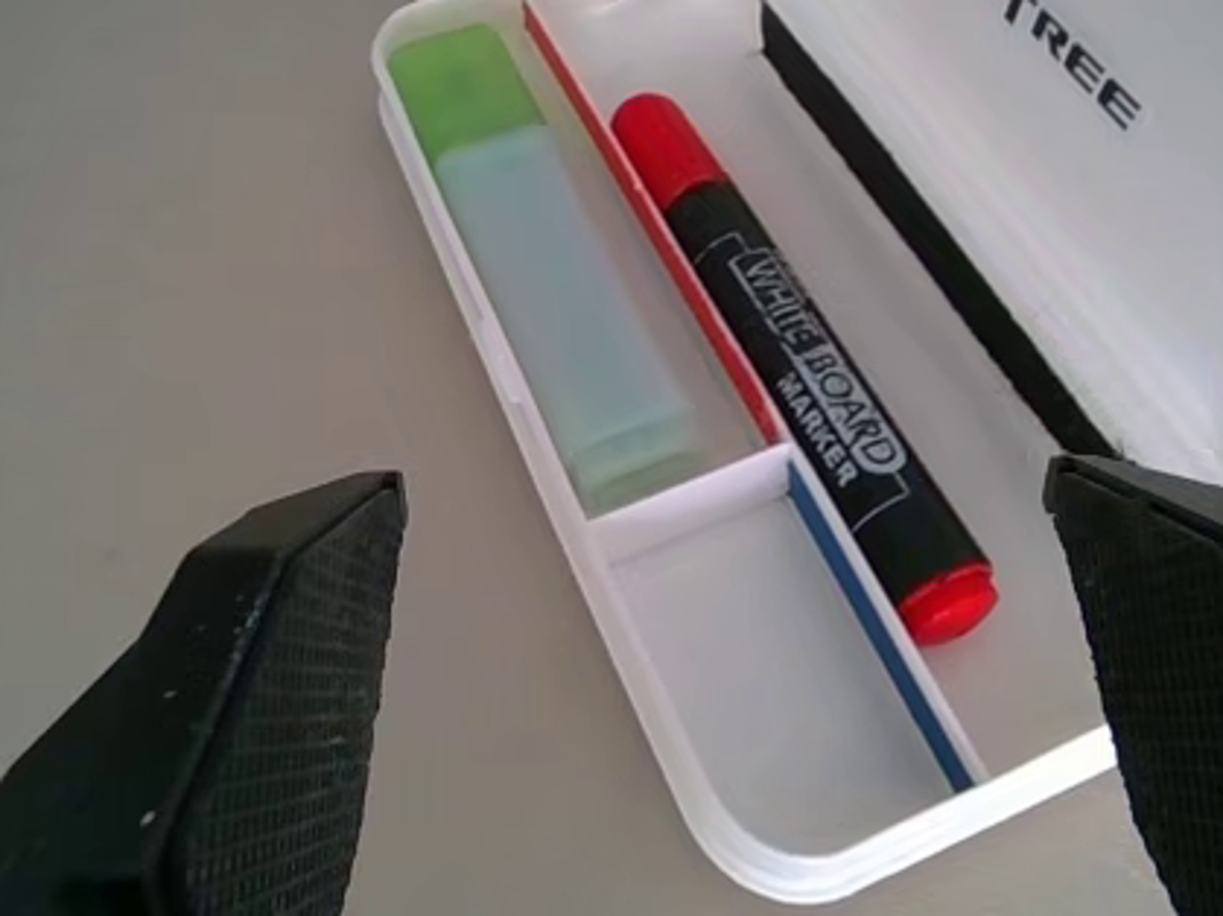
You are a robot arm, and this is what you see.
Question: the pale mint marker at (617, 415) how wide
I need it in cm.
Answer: 2.4 cm

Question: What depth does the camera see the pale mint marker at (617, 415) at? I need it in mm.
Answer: 200 mm

